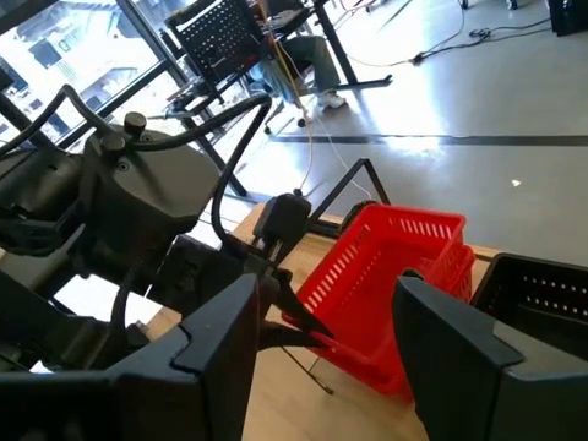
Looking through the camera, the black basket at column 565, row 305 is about 0.3 m away.
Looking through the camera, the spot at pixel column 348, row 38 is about 4.5 m away.
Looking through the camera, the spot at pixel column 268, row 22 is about 2.8 m away.
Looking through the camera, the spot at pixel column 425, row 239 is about 0.4 m away.
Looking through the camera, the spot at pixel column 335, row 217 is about 0.7 m away.
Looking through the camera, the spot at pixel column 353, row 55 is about 4.0 m away.
